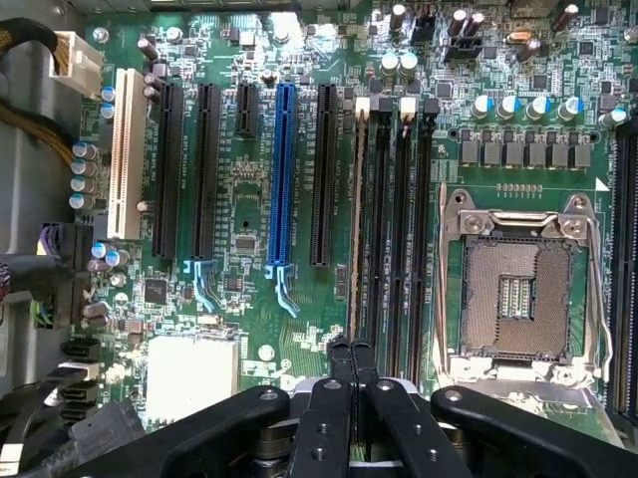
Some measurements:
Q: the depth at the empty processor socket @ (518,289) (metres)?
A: 0.190 metres
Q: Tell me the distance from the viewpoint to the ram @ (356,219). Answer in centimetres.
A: 19.5 centimetres
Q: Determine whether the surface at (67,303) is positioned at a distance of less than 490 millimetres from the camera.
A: yes
